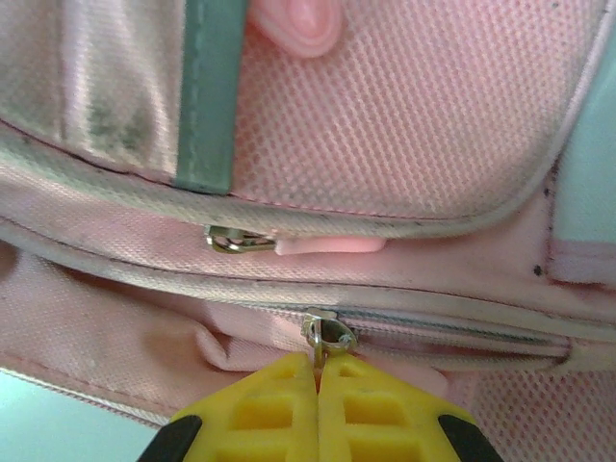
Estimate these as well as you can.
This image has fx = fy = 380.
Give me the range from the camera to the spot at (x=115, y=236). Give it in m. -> 0.10 metres
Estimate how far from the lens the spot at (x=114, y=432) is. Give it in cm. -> 13 centimetres
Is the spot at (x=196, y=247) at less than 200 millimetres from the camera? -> yes
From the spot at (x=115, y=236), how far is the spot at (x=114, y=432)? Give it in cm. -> 8 centimetres
